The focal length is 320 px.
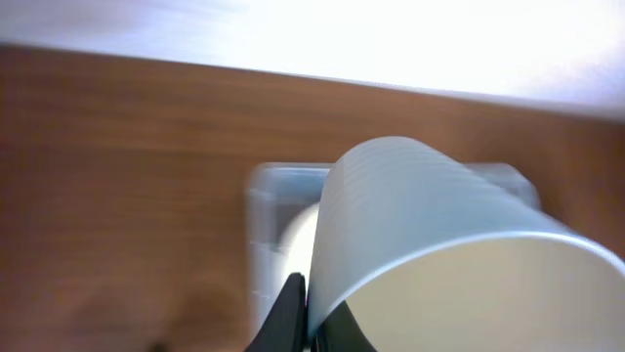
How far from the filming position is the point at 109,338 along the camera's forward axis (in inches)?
15.28

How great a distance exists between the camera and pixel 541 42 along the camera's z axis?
1.605 ft

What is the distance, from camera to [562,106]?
0.690 metres

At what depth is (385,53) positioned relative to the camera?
1.670ft

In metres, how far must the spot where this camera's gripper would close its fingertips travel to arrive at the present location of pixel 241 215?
0.390

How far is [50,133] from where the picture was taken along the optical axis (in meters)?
0.431

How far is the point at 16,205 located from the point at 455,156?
2.241 feet

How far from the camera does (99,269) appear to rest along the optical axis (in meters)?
0.404

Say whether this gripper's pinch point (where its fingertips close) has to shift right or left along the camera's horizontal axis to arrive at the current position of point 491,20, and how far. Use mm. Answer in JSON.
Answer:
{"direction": "right", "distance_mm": 251}

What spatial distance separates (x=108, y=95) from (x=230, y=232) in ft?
0.891

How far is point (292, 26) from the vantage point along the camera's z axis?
450 millimetres

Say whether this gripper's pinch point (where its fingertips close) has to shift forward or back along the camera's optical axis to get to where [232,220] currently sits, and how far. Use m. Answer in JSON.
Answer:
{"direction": "forward", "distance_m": 0.370}

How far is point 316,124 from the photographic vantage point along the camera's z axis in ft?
1.776

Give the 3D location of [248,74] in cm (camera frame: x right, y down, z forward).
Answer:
(-11.0, -17.2, 53.3)

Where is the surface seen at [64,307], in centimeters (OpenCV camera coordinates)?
(-30.5, 16.0, 38.4)

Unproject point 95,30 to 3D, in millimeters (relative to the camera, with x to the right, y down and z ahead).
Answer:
(-311, -208, 446)

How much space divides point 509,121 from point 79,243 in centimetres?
78.7

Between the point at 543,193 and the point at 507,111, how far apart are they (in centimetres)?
18.2

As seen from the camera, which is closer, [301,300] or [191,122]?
[301,300]

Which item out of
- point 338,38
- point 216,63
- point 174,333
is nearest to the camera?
point 174,333

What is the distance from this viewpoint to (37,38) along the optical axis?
1.493ft

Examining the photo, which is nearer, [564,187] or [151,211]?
[151,211]

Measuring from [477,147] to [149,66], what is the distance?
0.604 m

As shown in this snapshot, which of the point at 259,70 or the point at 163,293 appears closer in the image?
the point at 163,293

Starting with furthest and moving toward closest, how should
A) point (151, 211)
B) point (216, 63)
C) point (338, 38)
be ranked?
point (216, 63) → point (338, 38) → point (151, 211)

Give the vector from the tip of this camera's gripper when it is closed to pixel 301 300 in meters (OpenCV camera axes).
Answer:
(-0.002, -0.005, -0.021)

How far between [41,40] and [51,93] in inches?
3.33
